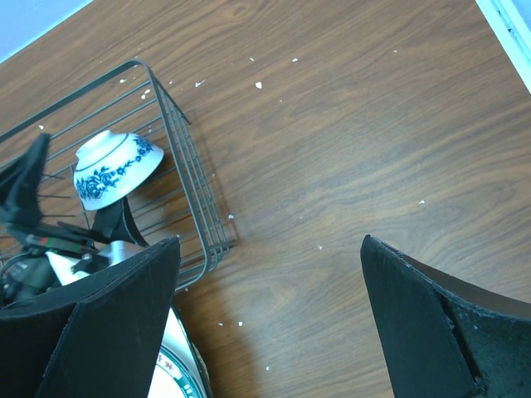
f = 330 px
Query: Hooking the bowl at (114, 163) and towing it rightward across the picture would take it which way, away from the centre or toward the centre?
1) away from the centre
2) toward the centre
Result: 2
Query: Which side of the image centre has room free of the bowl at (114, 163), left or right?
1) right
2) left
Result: 1
